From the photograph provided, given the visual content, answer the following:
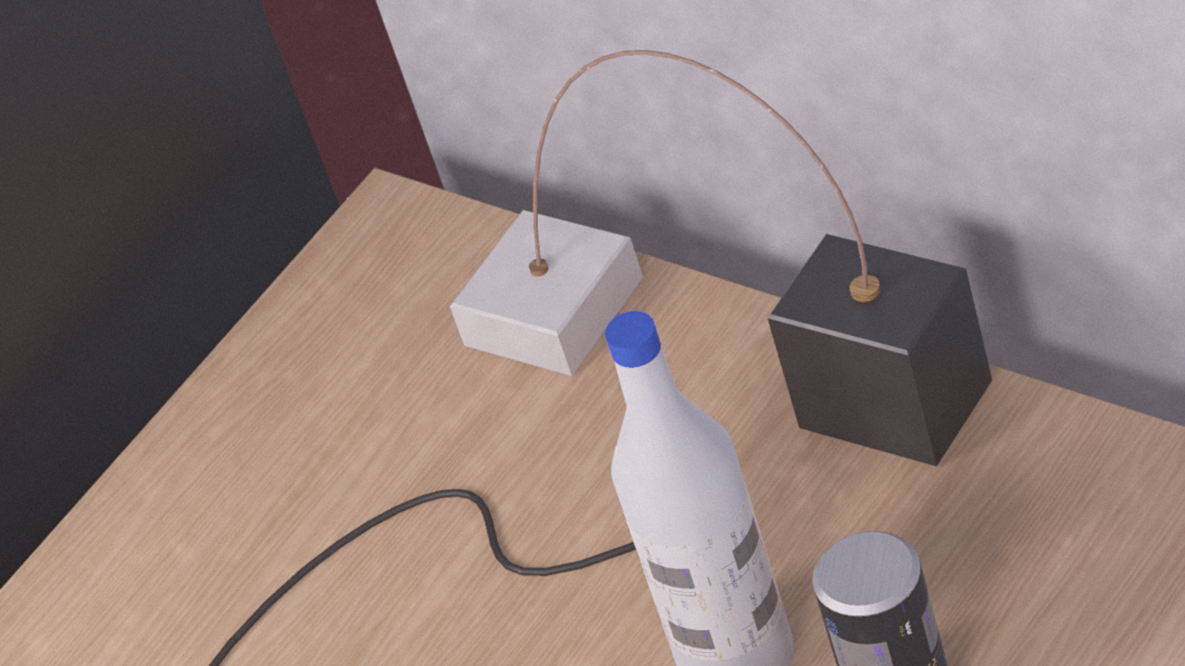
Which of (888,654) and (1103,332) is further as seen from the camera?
(1103,332)

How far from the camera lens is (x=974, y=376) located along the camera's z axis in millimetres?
2533

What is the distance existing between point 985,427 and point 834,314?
0.451 feet

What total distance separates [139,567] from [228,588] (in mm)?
73

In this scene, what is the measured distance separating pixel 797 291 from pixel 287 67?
5.750ft

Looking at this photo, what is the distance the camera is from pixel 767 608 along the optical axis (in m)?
2.39

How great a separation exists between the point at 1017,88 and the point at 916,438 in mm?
239

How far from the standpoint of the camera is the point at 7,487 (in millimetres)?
2728

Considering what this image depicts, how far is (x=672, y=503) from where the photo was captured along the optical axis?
229.2 cm

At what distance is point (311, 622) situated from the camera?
2552 mm

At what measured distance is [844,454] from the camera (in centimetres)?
254.5

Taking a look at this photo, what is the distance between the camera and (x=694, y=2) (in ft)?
8.51

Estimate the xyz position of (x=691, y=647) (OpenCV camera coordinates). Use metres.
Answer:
(0.061, 0.197, 2.393)

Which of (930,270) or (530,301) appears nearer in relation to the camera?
(930,270)

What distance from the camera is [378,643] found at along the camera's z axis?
2526mm

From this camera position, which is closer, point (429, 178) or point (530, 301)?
point (530, 301)

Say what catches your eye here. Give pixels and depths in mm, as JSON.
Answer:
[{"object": "bottle", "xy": [692, 515], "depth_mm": 2300}]

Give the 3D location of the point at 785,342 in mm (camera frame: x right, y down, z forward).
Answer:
(126, 6, 2504)
